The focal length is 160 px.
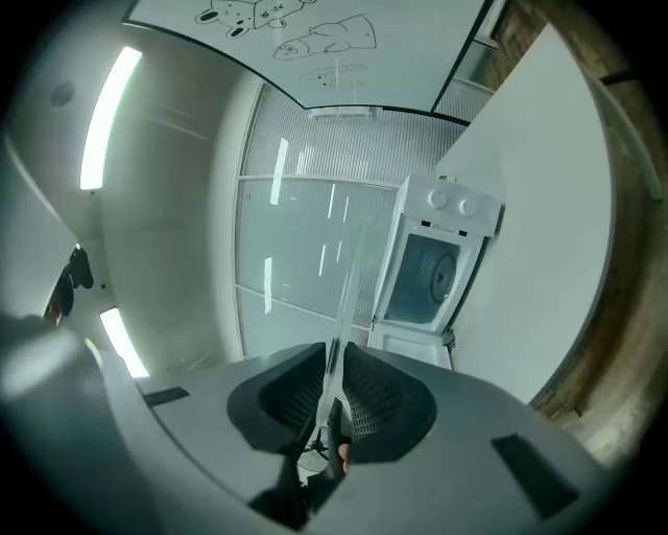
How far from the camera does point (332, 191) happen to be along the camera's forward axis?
108.8 centimetres

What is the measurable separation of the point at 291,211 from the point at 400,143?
95.7 cm

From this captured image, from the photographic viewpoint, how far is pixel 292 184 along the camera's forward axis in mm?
1168

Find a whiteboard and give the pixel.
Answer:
(302, 27)

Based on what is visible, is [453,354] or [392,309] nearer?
[453,354]

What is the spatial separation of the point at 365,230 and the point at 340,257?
0.901 ft

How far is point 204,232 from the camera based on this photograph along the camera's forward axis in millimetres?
1623

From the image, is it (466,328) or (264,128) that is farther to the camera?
(264,128)

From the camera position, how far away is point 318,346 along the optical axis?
0.10 meters

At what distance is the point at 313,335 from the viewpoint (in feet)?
4.72

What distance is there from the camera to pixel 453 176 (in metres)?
0.57

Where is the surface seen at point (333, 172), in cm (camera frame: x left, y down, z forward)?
(0.4, -68.9, 105.3)

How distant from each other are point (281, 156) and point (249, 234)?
776 mm

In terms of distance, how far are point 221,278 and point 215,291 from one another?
29.4cm

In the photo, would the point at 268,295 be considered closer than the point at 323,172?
No

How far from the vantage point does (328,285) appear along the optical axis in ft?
4.17

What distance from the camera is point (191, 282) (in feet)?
5.93

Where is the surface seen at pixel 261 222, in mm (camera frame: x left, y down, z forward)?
(664, -411, 1338)
